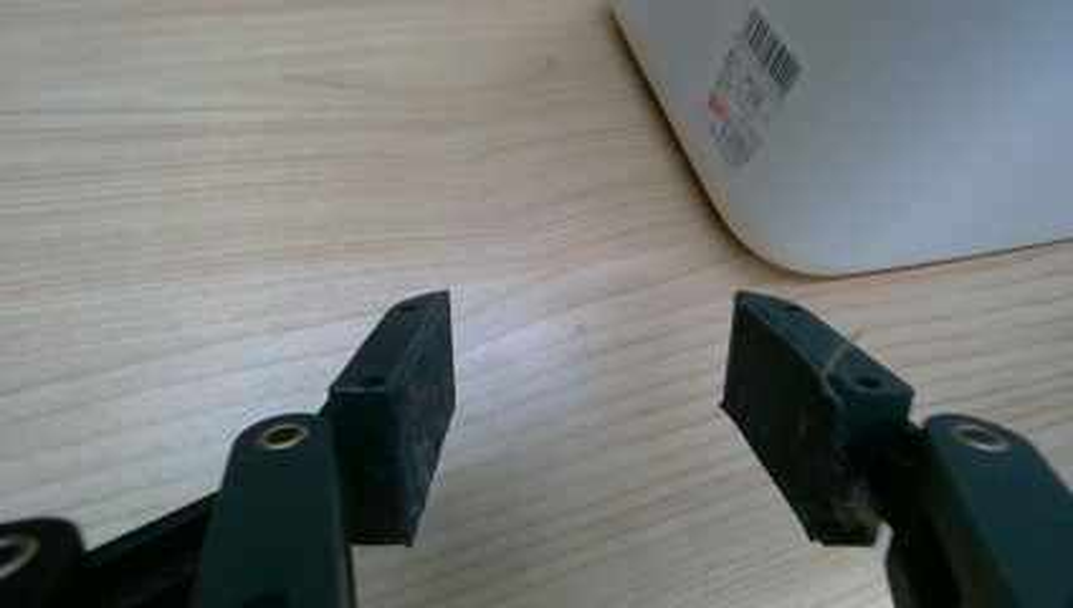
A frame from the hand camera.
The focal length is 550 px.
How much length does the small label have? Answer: I'd guess 34 millimetres.
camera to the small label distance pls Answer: Roughly 137 millimetres from the viewpoint.
